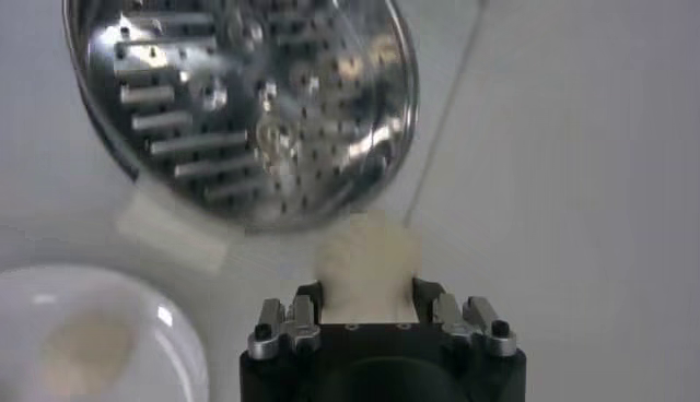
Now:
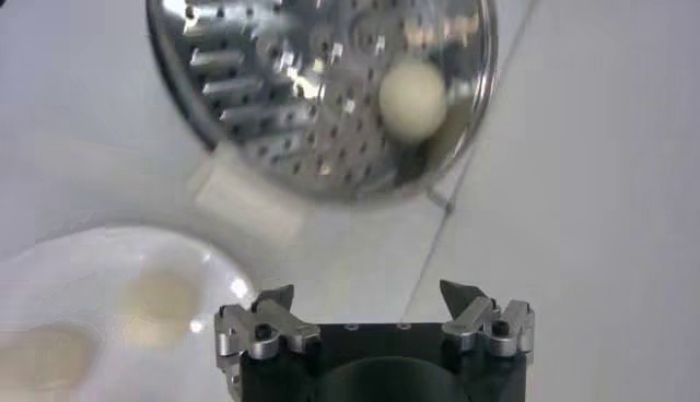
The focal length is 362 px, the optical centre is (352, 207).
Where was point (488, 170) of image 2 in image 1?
[432, 201]
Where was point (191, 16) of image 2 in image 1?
[122, 56]
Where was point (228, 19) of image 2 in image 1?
[160, 59]
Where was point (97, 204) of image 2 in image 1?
[20, 244]
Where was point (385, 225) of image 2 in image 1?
hidden
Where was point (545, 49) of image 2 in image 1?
[476, 89]
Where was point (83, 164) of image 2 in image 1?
[6, 202]
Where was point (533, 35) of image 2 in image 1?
[465, 77]
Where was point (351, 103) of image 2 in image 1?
[286, 138]
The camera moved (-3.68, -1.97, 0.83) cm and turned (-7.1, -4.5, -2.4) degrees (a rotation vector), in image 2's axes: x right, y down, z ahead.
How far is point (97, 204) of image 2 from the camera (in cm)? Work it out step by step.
In image 1: (20, 244)
Lens distortion: small
With the camera's turn undone = (20, 244) rotated by (7.1, 4.5, 2.4) degrees = (69, 186)
Disparity in x = 69 - 97 = -28 px
Pixels from centre = 69 - 352 = -283 px
Depth = (focal length × move right - pixels from centre × move ahead) / disparity = (362 × (-3.68) - (-283) × 0.83) / (-28) = (-1332.16 - (-234.89)) / (-28) = -1097.27 / (-28) = 39.2 cm
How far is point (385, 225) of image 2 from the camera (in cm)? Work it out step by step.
In image 1: hidden, so can't triangulate
Depth ≈ 55.3 cm
